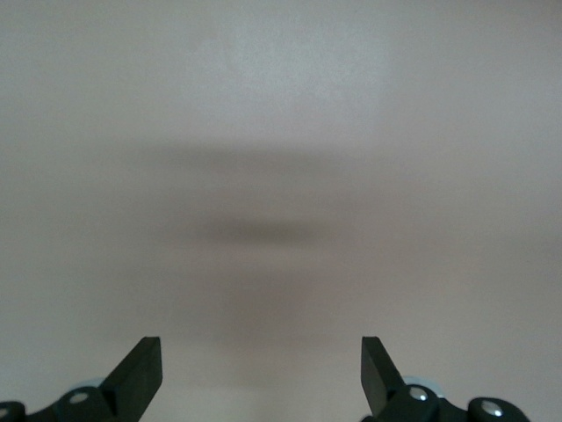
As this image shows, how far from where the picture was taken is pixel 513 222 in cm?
48.5

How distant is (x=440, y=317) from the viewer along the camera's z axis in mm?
526

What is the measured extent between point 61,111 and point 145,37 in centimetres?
14.5

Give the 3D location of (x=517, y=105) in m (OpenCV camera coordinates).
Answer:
(0.304, -0.141, 0.438)

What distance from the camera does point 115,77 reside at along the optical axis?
1.381 ft

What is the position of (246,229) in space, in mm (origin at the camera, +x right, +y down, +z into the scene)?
(-53, 22, 487)

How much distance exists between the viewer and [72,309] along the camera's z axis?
51.5 cm

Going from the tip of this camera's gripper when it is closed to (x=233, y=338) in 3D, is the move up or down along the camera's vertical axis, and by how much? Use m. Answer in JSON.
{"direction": "down", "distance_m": 0.131}

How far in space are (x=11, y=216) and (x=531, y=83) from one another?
71.8 cm

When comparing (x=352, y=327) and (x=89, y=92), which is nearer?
(x=89, y=92)

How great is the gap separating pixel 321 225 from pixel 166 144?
0.238 meters

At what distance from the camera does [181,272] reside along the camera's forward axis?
0.503 m

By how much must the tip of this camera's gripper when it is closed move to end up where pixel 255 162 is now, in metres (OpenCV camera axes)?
(-0.028, -0.133, 0.293)

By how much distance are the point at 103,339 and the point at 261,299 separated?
260 mm

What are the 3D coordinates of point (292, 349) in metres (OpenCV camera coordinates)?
(0.014, 0.213, 0.539)

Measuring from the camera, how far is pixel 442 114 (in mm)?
440

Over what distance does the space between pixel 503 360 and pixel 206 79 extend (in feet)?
2.043

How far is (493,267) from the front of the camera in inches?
19.89

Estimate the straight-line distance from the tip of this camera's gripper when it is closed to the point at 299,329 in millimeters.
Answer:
385

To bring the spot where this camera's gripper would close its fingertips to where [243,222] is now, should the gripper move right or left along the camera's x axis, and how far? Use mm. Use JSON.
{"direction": "left", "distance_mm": 46}

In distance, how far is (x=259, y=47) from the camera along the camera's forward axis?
0.414 metres

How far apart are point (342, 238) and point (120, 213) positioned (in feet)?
1.034

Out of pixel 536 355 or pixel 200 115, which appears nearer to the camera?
pixel 200 115

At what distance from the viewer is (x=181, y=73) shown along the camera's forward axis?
0.420 metres
